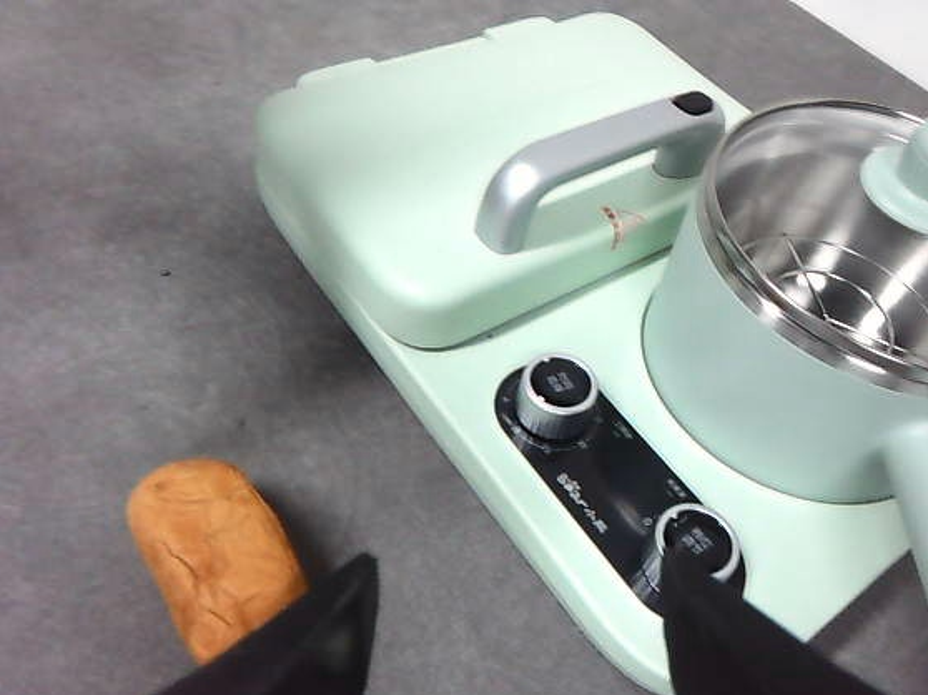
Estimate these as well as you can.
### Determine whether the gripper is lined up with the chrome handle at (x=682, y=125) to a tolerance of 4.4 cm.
No

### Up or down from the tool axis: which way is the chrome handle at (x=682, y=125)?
up

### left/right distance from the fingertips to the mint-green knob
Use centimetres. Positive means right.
+14.6

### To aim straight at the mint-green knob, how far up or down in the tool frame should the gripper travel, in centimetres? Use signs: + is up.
+4.6

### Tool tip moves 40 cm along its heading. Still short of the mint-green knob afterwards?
No

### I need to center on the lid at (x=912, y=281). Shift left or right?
right

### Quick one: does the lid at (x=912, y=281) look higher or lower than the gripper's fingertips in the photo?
Higher

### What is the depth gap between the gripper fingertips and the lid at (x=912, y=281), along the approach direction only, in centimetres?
22.8

